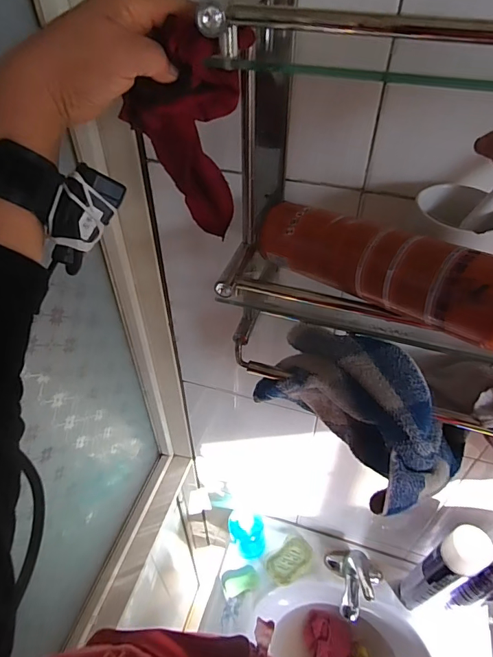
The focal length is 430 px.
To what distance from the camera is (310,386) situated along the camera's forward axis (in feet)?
1.519

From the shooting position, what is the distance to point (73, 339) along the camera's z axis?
0.540 metres

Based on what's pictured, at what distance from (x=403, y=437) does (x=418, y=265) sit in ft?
0.589

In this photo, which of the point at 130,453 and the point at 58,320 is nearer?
the point at 58,320

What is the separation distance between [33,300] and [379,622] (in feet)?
3.218

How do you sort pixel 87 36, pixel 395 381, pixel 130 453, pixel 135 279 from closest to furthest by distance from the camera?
pixel 87 36, pixel 395 381, pixel 135 279, pixel 130 453

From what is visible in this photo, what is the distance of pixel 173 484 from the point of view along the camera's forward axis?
88.0 cm

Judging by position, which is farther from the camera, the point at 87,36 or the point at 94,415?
the point at 94,415

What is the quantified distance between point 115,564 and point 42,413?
40.9 cm

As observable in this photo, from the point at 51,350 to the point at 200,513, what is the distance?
76.7 centimetres

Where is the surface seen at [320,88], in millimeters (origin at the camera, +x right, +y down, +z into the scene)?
(67, -215, 382)

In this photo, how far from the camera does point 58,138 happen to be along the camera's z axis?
0.288 metres

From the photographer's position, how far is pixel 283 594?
0.900 metres

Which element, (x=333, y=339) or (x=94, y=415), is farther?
(x=94, y=415)

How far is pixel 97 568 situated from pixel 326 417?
1.757 feet

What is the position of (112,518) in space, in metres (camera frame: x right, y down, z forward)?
(-0.243, 0.346, 0.778)

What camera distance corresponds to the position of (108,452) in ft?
2.272

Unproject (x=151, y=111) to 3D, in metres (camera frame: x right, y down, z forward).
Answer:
(-0.073, -0.166, 0.326)

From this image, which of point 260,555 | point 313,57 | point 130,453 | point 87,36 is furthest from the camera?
point 260,555

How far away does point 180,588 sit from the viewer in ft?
4.456

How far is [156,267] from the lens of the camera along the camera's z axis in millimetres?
583

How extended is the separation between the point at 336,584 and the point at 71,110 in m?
0.961

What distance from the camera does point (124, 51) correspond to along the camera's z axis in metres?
0.265
